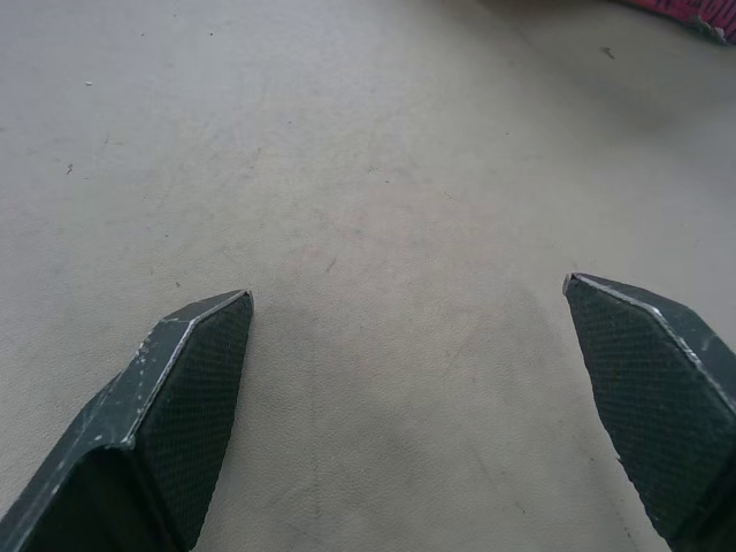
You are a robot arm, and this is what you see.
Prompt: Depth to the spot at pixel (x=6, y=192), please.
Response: Somewhere near 0.116 m.

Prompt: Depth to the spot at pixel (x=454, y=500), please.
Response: Somewhere near 0.092 m.

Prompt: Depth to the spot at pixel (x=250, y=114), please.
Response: Somewhere near 0.139 m.

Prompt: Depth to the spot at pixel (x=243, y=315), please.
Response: Somewhere near 0.095 m.

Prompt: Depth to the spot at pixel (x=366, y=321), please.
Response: Somewhere near 0.110 m.

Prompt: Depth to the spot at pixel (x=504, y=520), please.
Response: Somewhere near 0.091 m.

